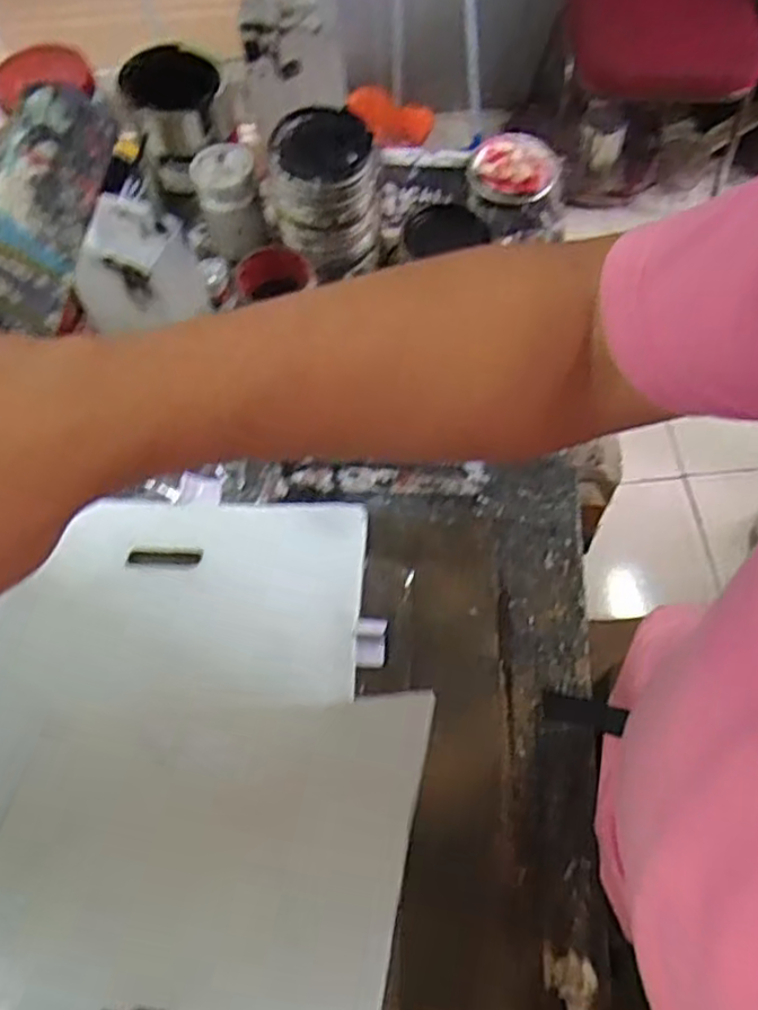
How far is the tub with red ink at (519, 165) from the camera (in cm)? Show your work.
Endpoints: (466, 169), (561, 169)
Real size ≈ 11.5 cm
Size in pixels = 561 - 466 = 95 px
Focal length ≈ 770 px
Distance = focal length * real size / size in pixels = 770 * 11.5 / 95 = 93.2 cm
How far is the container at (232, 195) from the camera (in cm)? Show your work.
Endpoints: (216, 143), (245, 257)
Real size ≈ 12.5 cm
Size in pixels = sqrt((245 - 216)^2 + (257 - 143)^2) = 118 px
Distance = focal length * real size / size in pixels = 770 * 12.5 / 118 = 81.6 cm
